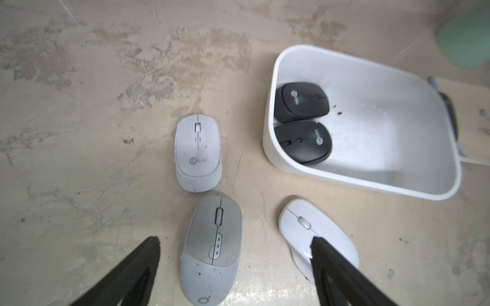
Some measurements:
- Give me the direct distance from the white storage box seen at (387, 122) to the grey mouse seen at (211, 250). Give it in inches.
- 12.7 inches
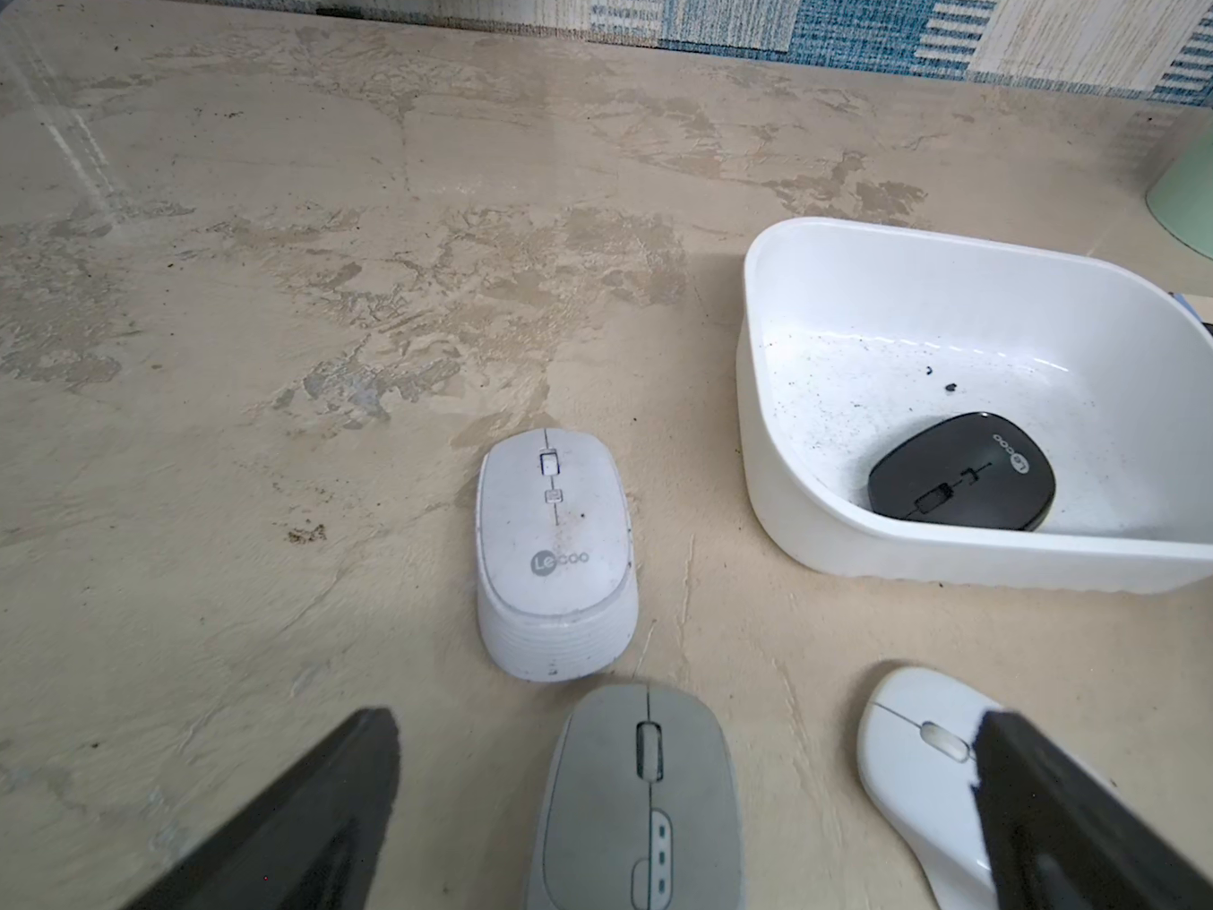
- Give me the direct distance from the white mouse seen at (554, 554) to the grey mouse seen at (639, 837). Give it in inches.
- 3.3 inches
